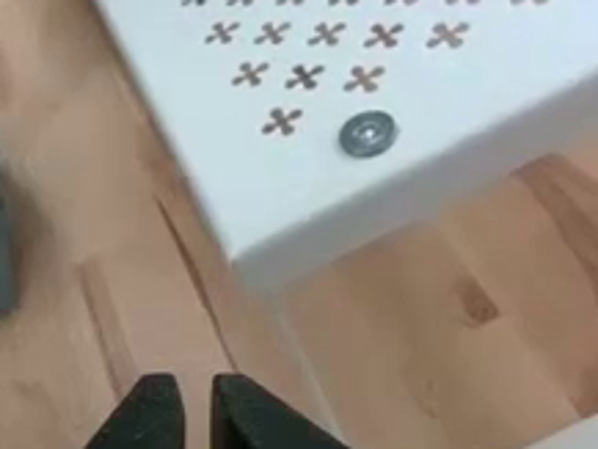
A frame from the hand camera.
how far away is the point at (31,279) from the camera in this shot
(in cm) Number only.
37.2
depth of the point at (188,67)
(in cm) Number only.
17.1
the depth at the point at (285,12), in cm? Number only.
17.4
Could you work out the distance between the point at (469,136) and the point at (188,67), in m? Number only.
0.056
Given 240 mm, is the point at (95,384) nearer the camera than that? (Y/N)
N
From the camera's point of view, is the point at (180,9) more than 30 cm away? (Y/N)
N
